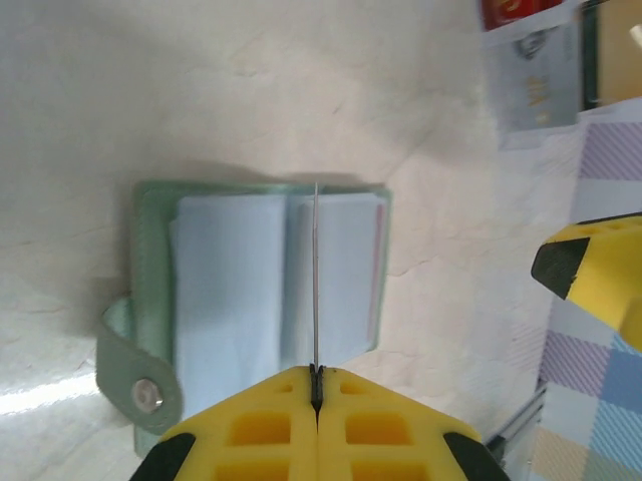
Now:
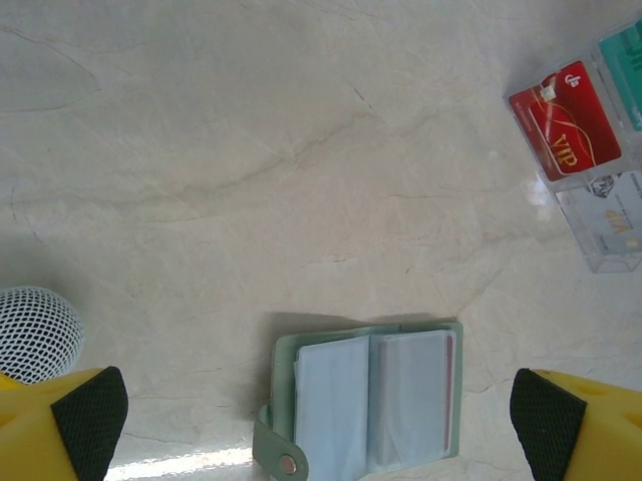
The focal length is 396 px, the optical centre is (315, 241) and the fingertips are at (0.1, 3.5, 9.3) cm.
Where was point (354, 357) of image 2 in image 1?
[266, 222]
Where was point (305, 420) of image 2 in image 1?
[190, 315]
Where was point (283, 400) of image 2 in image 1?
[153, 287]
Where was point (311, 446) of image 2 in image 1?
[202, 354]
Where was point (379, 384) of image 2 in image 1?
[298, 263]
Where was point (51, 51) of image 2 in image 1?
out of view
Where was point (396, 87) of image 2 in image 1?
out of view
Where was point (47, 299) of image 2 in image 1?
out of view
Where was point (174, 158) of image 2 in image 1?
out of view
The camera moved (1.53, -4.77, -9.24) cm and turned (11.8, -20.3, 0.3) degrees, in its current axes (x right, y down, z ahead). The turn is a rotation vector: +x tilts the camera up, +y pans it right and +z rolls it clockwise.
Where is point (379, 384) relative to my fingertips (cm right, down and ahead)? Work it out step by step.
Match in image 1: (298, 263)
Lens distortion: small
With the camera's turn undone = (298, 263) rotated by (-11.8, 20.3, -0.3) degrees = (445, 351)
Shift in x = 445 − 379 = 66 px
Pixels from centre = 445 − 315 = 130 px
Depth = (focal length × move right − pixels from centre × move ahead) / shift = (396 × 1.53 − 130 × (-9.24)) / 66 = (605.88 − (-1201.2)) / 66 = 1807.08 / 66 = 27.4 cm
Right of the camera = (x − centre x) × depth / focal length = (379 − 315) × 27.4 / 396 = 4.4 cm
Down from the camera = (y − centre y) × depth / focal length = (384 − 241) × 27.4 / 396 = 9.9 cm
From the fingertips = (right, down, depth) − fingertips = (4.4, 9.9, 27.4) − (0.1, 3.5, 9.3) = (4.3, 6.4, 18.1) cm
Would the fingertips close on that exact spot? no
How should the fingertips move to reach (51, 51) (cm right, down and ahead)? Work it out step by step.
Match in image 1: out of view, so can't triangulate
Depth ≈ 19.9 cm
Right of the camera ≈ -13.5 cm
Down from the camera ≈ -9.7 cm
From the fingertips = (right, down, depth) − fingertips = (-13.5, -9.7, 19.9) − (0.1, 3.5, 9.3) = (-13.6, -13.2, 10.6) cm
Would the fingertips close on that exact spot? no
